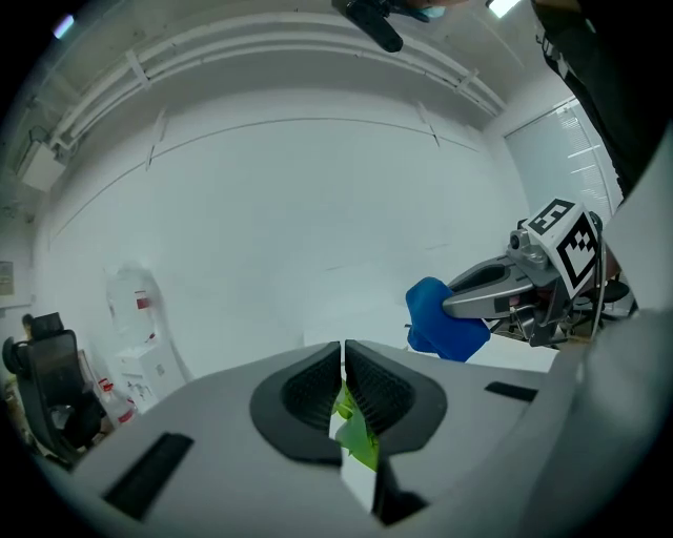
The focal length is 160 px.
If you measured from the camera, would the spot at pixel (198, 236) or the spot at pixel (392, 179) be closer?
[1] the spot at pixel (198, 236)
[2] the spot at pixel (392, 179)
[1]
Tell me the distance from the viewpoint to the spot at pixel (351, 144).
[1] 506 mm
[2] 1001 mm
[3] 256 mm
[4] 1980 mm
[2]
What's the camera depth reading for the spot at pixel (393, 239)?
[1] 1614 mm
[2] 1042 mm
[2]
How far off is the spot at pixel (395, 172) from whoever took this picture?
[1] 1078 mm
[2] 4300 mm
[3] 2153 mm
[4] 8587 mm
[1]
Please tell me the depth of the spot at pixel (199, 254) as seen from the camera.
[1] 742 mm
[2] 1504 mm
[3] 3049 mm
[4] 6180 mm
[1]
